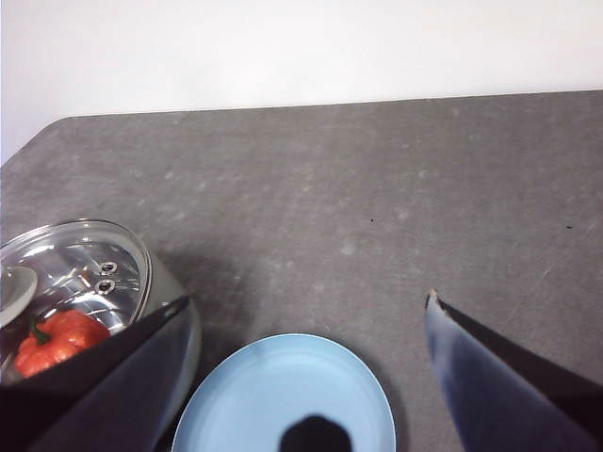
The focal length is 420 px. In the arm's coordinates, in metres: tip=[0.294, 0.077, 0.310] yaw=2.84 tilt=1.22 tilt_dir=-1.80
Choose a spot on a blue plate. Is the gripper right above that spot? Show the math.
Blue plate: pixel (285, 379)
Where the gripper would land: below the image
Offset right in the image ≈ -0.071 m
Offset up in the image ≈ 0.134 m
Image right, in the arm's axes = (cos(yaw), sin(yaw)) = (cos(2.84), sin(2.84)) = (-0.955, 0.297)
Image up, in the arm's axes = (-sin(yaw), cos(yaw)) = (-0.297, -0.955)
Move = offset right * image right + offset up * image up = -0.071 * (-0.955, 0.297) + 0.134 * (-0.297, -0.955) = (0.028, -0.149) m
Target = tip + move = (0.294, 0.077) + (0.028, -0.149) = (0.322, -0.072) m
Length of the move = sqrt(0.028^2 + (-0.149)^2) = 0.152 m
Lined up (within 0.02 m)? 0.152 >= 0.02, so no
